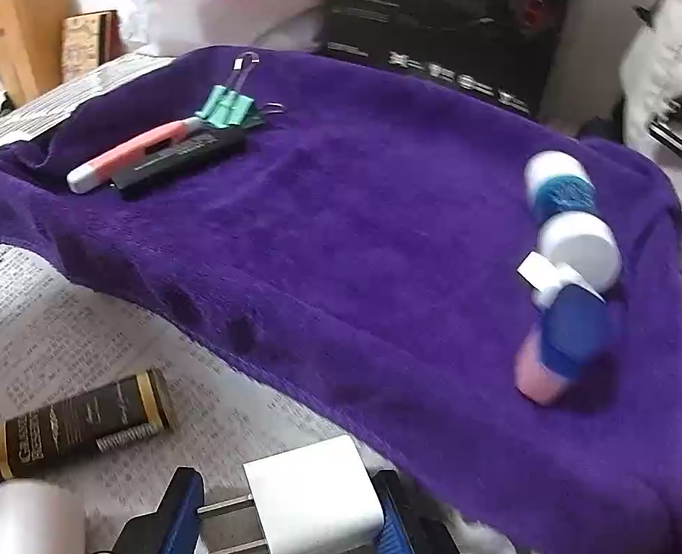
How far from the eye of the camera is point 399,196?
0.22 m

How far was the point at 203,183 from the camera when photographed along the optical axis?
0.723 ft

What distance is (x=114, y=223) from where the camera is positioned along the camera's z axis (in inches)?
5.71

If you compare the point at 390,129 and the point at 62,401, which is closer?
the point at 62,401

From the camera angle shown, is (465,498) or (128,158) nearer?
(465,498)

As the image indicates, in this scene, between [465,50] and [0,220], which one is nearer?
[0,220]

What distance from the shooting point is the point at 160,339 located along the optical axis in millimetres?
154

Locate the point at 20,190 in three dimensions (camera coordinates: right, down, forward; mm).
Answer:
(-146, -49, 166)

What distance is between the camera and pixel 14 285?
0.17 m

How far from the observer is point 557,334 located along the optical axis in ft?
0.41

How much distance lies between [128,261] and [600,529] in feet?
0.56

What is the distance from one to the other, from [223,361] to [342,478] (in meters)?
0.07

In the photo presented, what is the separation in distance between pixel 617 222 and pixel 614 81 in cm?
21.6

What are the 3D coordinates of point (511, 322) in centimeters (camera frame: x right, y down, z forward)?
(6.8, 1.6, 16.8)

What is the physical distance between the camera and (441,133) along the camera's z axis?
0.865 ft

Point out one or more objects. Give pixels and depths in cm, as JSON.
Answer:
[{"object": "newspaper", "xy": [5, 339], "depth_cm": 14.8}, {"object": "brown tube", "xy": [70, 429], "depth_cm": 11.4}, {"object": "purple towel", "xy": [350, 238], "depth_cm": 19.4}, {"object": "white charger", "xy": [314, 502], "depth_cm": 9.3}]

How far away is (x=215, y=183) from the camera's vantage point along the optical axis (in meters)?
0.22

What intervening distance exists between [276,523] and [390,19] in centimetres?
38.4
